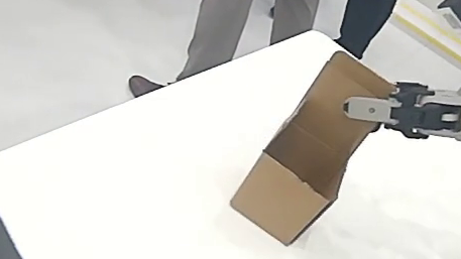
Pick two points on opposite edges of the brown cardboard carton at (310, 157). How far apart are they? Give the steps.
Physical size ≈ 19.6 cm
Opposite edges: (263, 229), (369, 70)
Size in the image = √((369 - 263)² + (229 - 70)²) = 191 px
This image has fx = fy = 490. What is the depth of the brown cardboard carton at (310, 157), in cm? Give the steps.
Depth = focal length × physical size / size in the image = 490 × 19.6 / 191 = 50.3 cm
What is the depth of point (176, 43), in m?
1.90
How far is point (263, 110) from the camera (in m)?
0.68
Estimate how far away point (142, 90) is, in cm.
155.5
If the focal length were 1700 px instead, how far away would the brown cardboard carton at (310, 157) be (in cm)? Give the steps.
Depth = focal length × physical size / size in the image = 1700 × 19.6 / 191 = 174.5 cm
